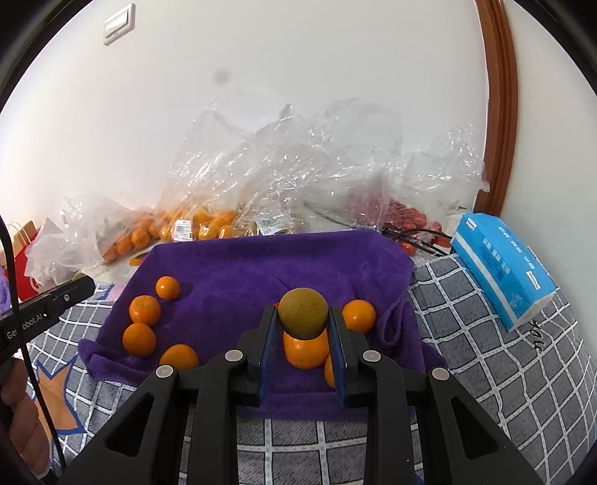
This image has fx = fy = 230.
From the camera's point of view, is the spot at pixel <369, 84> or the spot at pixel <335, 125> farther away?
Probably the spot at pixel <369, 84>.
Give me the direct distance from the spot at pixel <455, 274> to the spot at pixel <335, 125>.
Roughly 0.220 metres.
Determine whether the spot at pixel <172, 215> or the spot at pixel <455, 274> is closer to the camera.
The spot at pixel <455, 274> is nearer.
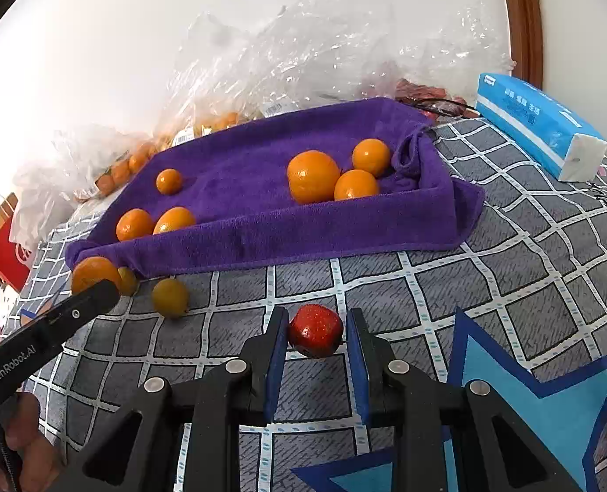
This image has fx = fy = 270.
From the camera's point of view, is the spot at pixel <277, 195> or the spot at pixel <471, 279> farther away?
Probably the spot at pixel <277, 195>.
Give me the direct distance from the spot at pixel <471, 279> to the spot at pixel <394, 172>.
Roughly 0.116 metres.
Determine whether the spot at pixel <366, 417> or the spot at pixel <471, 141> is closer to the camera.
The spot at pixel <366, 417> is nearer.
